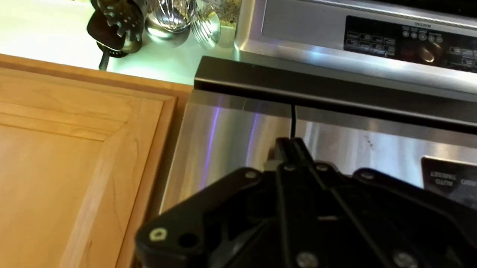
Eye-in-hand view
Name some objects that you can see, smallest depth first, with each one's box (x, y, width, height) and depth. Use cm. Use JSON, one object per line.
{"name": "wooden cabinet", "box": [0, 55, 176, 213], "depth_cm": 26.2}
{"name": "stainless steel stove", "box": [236, 0, 241, 93], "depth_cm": 55.5}
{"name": "metal slotted spoon", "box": [191, 0, 30, 50], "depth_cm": 55.8}

